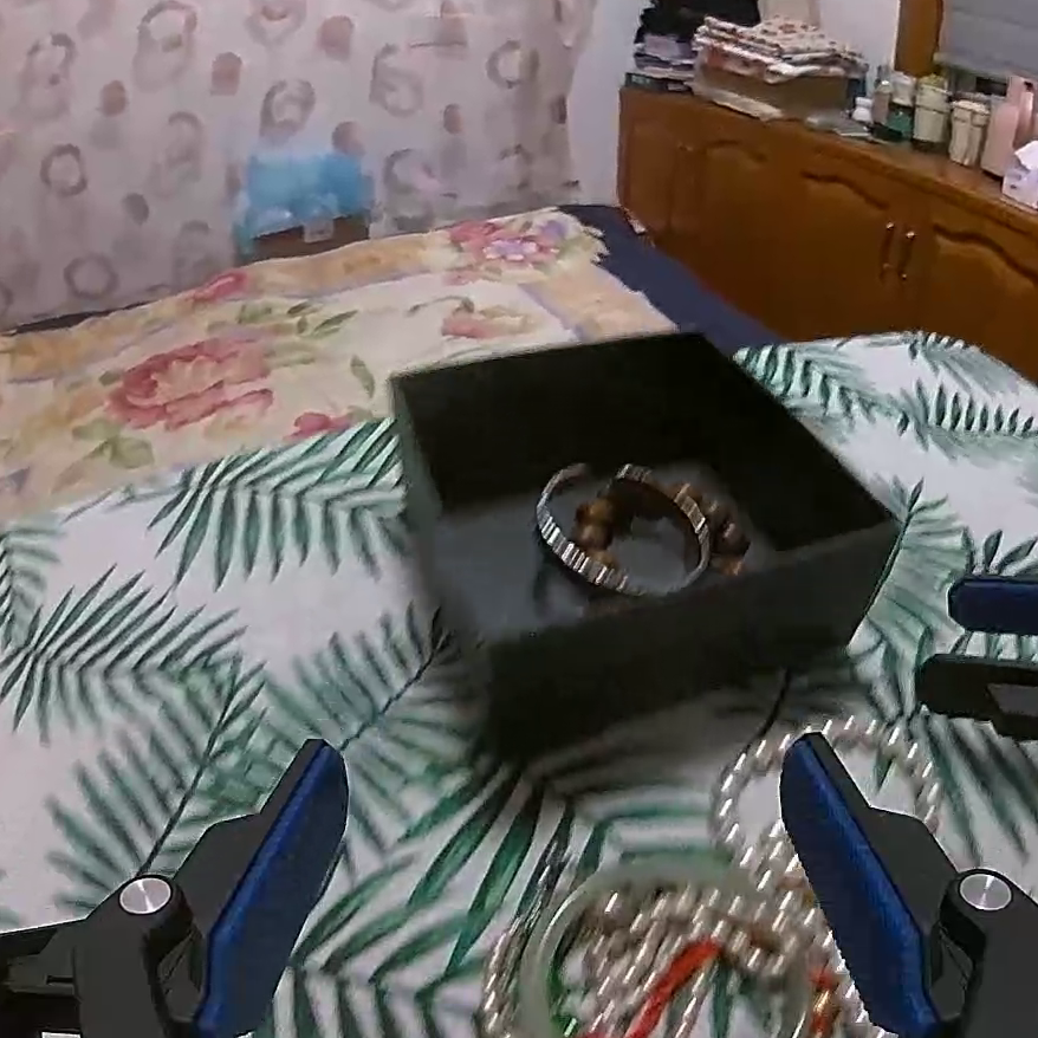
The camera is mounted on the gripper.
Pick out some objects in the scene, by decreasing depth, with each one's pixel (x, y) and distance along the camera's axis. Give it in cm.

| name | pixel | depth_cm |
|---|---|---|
| blue tissue pack | [277, 195] | 165.9 |
| silver bangle | [576, 559] | 24.9 |
| black box | [558, 660] | 17.6 |

